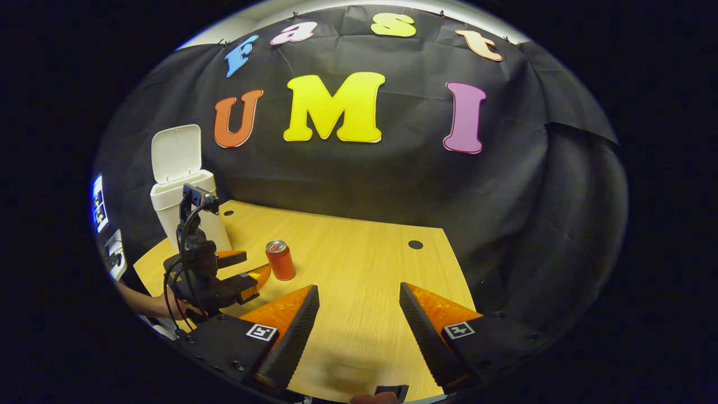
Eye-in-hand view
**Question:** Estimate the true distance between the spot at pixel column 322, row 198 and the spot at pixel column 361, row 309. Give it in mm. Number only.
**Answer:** 483

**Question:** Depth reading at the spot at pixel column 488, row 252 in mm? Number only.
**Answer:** 684

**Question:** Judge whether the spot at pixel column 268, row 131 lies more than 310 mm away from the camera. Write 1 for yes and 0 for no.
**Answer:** 1

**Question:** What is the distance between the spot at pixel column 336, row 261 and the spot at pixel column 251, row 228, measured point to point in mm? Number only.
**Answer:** 401

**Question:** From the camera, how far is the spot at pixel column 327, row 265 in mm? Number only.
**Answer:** 492

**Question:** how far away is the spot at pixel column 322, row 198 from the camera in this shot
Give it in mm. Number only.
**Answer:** 694

